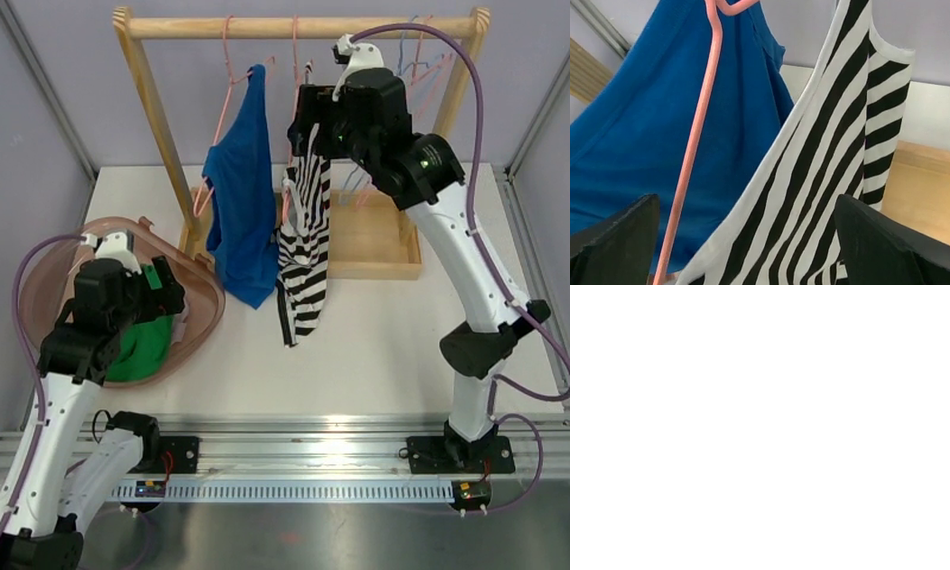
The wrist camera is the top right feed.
> Estimate depth: the spot at pixel <812, 76>. Answer in a sentence.
Seen from the camera, the spot at pixel <812, 76> lies at a depth of 0.246 m.
> Estimate depth: the spot at pixel <650, 205>. Answer in a sentence.
Seen from the camera, the spot at pixel <650, 205> lies at a depth of 0.135 m.
> Estimate depth: the spot at pixel <814, 44>. Answer in a sentence.
Seen from the camera, the spot at pixel <814, 44> lies at a depth of 0.640 m.
> Estimate depth: the spot at pixel <834, 248>. Answer in a sentence.
Seen from the camera, the spot at pixel <834, 248> lies at a depth of 0.360 m.
> Estimate depth: the spot at pixel <918, 26>. Answer in a sentence.
Seen from the camera, the spot at pixel <918, 26> lies at a depth of 0.526 m.
> Estimate depth: the spot at pixel <618, 200>. Answer in a sentence.
Seen from the camera, the spot at pixel <618, 200> lies at a depth of 0.273 m.
> Say the depth of the spot at pixel <689, 61>. Answer in a sentence.
From the lens, the spot at pixel <689, 61> is about 0.271 m away.
